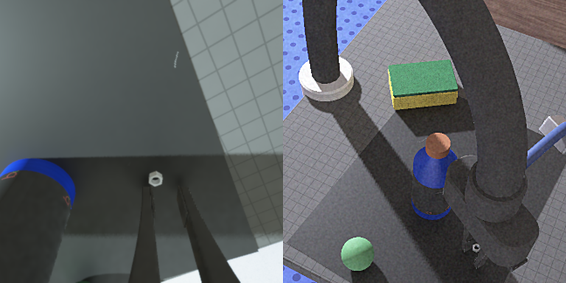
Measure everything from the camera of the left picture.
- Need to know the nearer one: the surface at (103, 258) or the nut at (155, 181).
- The nut at (155, 181).
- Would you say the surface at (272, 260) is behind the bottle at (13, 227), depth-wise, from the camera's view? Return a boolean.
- True
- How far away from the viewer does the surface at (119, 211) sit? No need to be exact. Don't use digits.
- One hundred ninety-eight millimetres.
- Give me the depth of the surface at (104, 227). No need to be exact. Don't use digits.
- Two hundred seven millimetres.
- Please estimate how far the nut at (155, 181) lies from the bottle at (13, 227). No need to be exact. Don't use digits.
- One hundred two millimetres.
